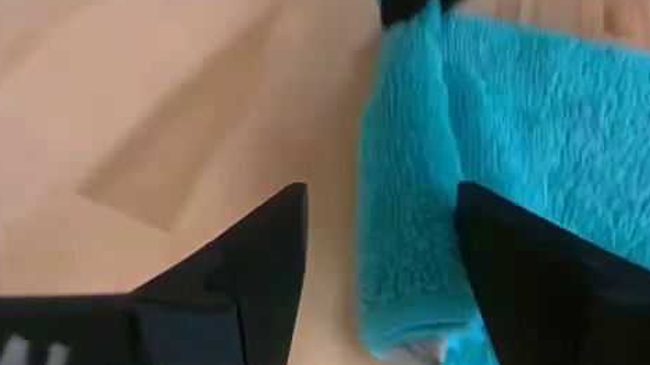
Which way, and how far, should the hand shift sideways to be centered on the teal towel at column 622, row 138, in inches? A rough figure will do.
Right: 4 in

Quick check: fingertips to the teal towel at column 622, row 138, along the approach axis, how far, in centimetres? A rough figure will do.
6 cm

